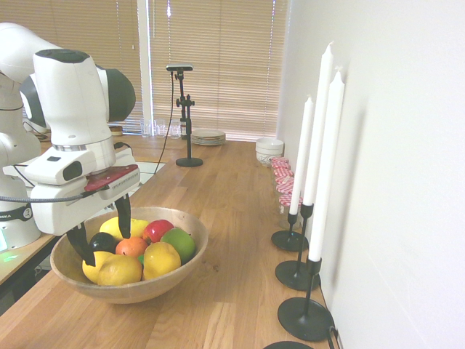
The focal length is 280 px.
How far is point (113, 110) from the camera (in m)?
0.53
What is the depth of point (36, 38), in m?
0.60
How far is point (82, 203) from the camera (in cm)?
45.7
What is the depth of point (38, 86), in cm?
40.1
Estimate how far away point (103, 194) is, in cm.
49.5
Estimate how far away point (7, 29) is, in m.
0.60
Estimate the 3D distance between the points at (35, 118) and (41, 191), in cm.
12.3
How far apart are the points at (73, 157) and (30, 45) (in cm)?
33.8
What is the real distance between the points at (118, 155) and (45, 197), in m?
0.15
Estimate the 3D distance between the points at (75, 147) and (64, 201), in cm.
8.4
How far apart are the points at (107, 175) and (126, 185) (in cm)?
4.8
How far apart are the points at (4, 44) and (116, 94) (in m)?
0.28
